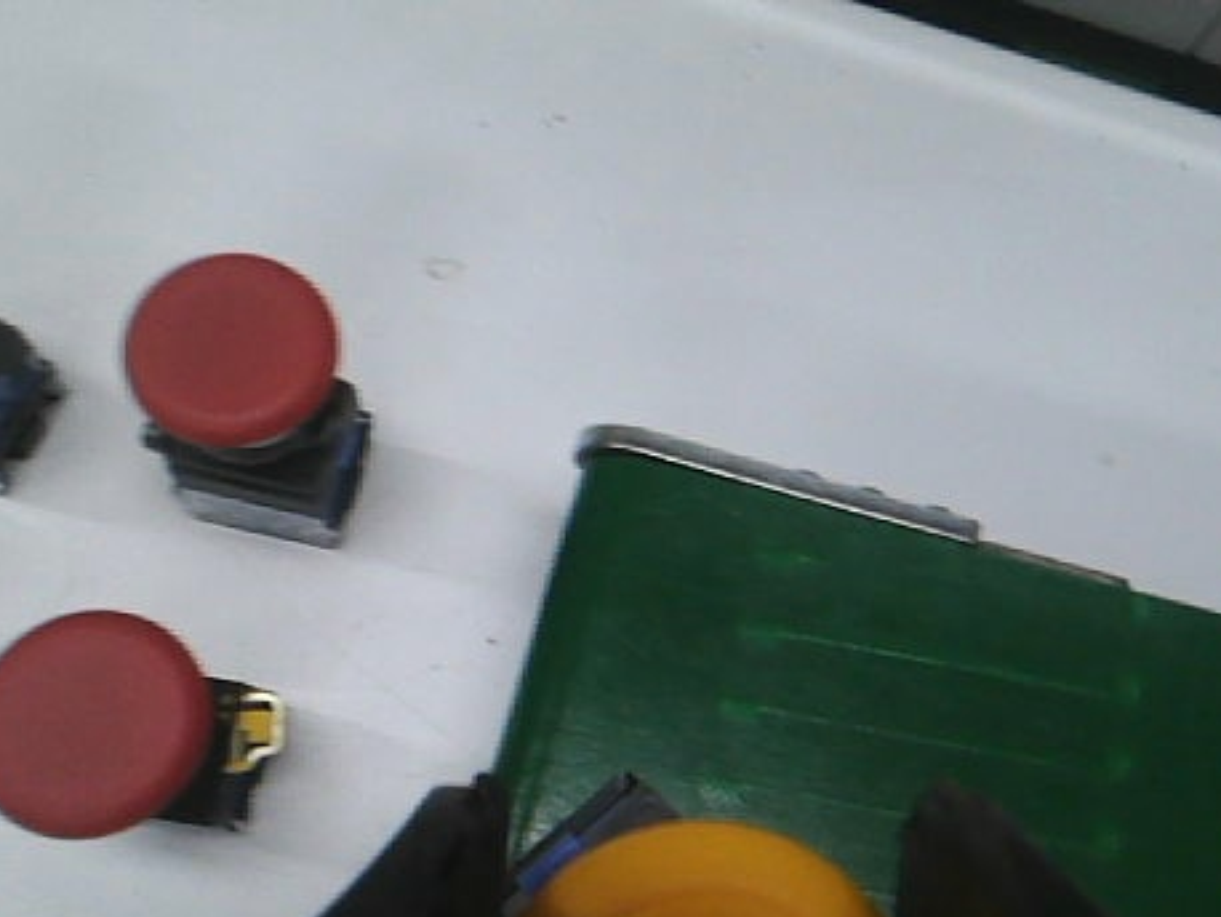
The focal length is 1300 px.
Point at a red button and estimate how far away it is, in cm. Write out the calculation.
Position in the image: (91, 718)
Edge pixels: (90, 611), (90, 835)
Size in the image = 835 - 611 = 224 px
Physical size ≈ 3.7 cm
Distance from the camera = focal length * physical size / size in the image = 1300 * 3.7 / 224 = 21.5 cm
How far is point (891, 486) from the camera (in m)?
0.335
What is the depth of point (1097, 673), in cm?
25.4
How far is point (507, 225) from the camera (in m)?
0.338
